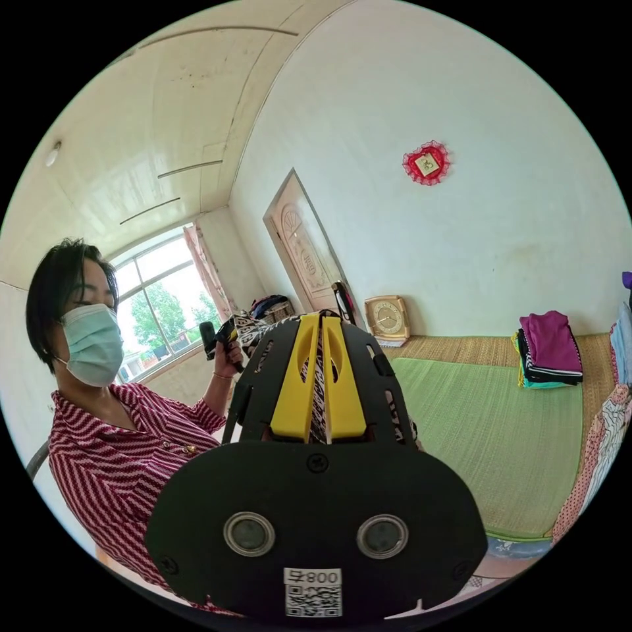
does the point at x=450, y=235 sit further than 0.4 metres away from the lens Yes.
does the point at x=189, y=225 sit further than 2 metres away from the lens Yes.
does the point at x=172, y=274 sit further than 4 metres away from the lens No.
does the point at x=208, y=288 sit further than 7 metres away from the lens No.
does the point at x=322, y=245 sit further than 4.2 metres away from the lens No.
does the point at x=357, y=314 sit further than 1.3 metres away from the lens Yes.
